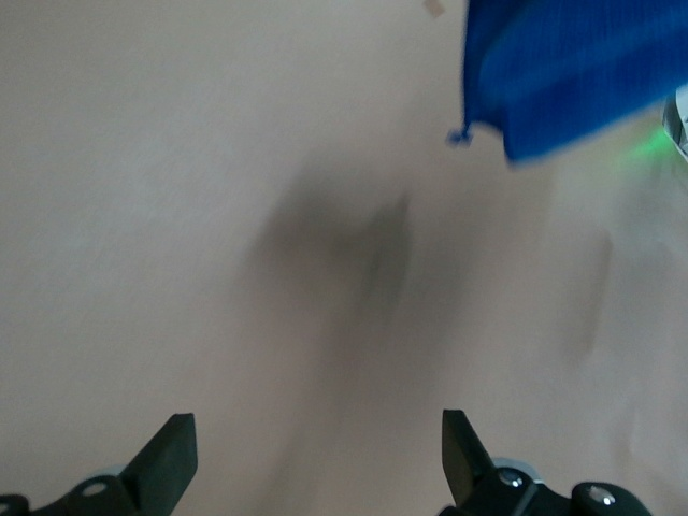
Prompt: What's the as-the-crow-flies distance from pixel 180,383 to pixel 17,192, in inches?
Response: About 6.4 inches.

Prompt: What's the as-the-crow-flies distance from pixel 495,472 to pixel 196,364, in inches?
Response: About 9.5 inches.

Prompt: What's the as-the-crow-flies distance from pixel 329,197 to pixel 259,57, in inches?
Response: About 5.6 inches.

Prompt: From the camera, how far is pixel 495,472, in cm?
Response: About 10.9 centimetres.

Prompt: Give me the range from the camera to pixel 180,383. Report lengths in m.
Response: About 0.292 metres.

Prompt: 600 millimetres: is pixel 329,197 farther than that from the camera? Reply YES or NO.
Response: NO.

